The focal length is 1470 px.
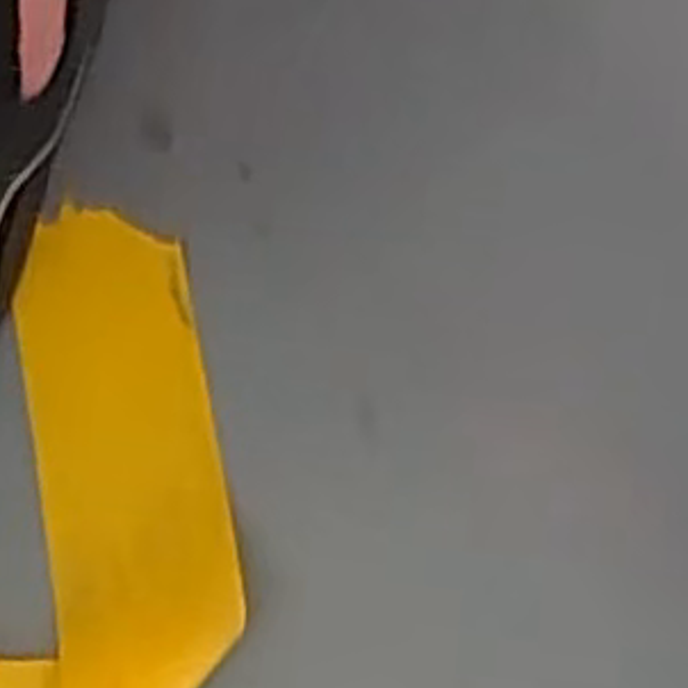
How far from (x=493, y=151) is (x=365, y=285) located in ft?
0.29

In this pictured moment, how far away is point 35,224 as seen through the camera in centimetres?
64.0

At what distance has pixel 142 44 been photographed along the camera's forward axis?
2.223ft

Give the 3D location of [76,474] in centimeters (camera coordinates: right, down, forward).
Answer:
(-11.1, 5.4, 60.3)

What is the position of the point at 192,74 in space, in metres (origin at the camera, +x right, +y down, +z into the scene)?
(-0.070, -0.125, 0.675)

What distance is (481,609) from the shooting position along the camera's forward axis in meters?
0.62

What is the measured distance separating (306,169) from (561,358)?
5.65 inches

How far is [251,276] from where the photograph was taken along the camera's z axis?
654 millimetres

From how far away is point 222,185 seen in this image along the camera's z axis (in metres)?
0.67

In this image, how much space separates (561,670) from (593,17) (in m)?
0.30

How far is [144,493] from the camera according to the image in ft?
1.98

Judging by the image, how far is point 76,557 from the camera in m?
0.59

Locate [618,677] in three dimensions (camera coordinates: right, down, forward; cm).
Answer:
(11.3, 13.8, 61.5)

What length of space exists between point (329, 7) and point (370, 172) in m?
0.08

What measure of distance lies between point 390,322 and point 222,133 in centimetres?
11.6

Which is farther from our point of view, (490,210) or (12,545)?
(490,210)

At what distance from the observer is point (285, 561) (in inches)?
24.51

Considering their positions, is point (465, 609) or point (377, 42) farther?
point (377, 42)

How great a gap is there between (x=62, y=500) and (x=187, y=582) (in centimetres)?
6.3

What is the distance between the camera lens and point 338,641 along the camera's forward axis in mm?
614

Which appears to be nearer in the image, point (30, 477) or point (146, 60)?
point (30, 477)
